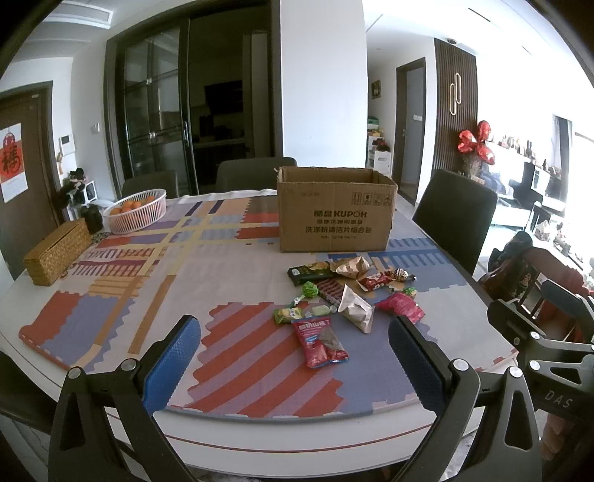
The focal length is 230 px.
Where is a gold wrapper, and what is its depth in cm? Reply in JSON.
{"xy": [353, 268], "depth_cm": 38.2}
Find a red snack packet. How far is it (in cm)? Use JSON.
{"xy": [322, 349], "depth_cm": 26.3}
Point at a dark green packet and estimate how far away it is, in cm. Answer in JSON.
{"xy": [316, 271], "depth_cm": 40.0}
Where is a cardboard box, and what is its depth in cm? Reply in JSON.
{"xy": [339, 208], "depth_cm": 42.3}
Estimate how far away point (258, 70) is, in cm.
129.7
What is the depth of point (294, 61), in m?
1.15
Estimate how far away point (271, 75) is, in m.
1.23
